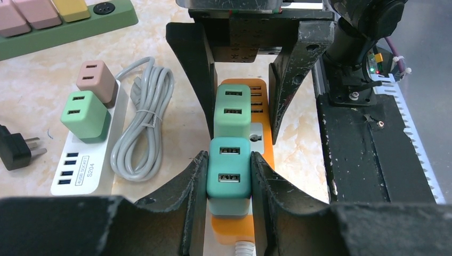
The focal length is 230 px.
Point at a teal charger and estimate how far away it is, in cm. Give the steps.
Pixel: (229, 154)
Opposite edges: (229, 137), (229, 217)
Size in pixels = 217 - 137 = 80 px
Physical size: about 5.2 cm
Distance from the camera = focal length * physical size / size in pixels = 230 * 5.2 / 80 = 14.9 cm
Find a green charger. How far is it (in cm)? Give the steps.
Pixel: (233, 103)
Opposite edges: (215, 109), (250, 112)
Size in pixels = sqrt((250 - 215)^2 + (112 - 109)^2) = 35 px
Physical size: about 2.5 cm
Distance from the camera = focal length * physical size / size in pixels = 230 * 2.5 / 35 = 16.4 cm
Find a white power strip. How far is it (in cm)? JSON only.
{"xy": [83, 177], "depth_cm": 24.1}
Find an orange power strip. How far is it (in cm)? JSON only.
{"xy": [233, 229], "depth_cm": 16.7}
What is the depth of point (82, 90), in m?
0.255
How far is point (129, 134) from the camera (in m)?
0.267
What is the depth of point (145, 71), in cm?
30.3
